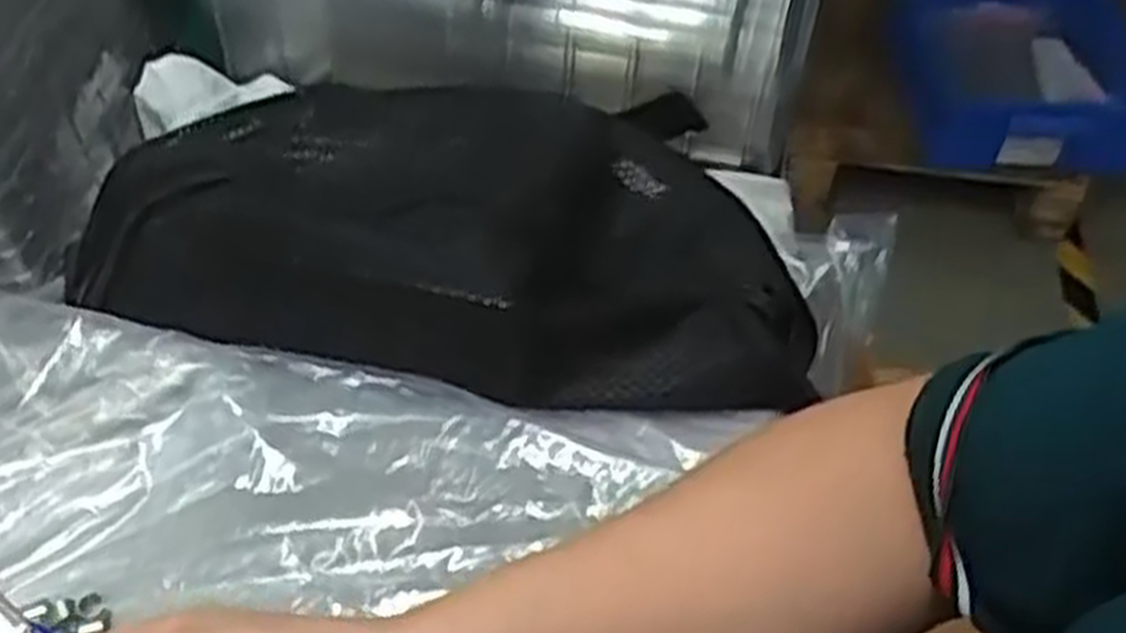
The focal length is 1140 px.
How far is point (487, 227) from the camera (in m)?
0.409
